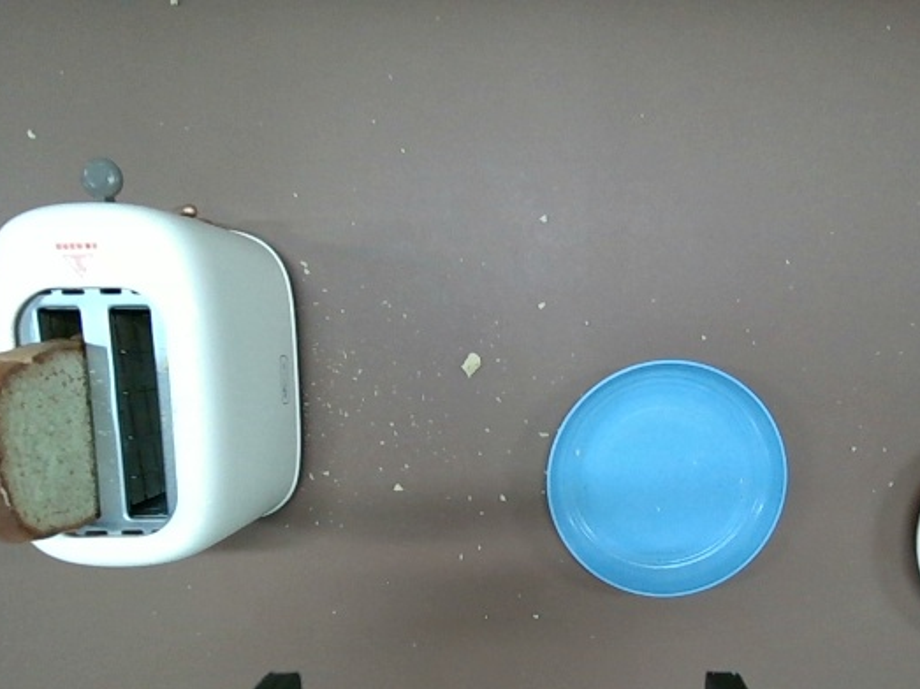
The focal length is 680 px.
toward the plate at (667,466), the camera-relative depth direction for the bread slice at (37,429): farther
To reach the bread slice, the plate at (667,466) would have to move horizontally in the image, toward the left.
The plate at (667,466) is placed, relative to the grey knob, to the right in this shot.
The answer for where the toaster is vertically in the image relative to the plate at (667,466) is up.
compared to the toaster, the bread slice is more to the left in this shot.
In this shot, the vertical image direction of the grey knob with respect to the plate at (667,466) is up.
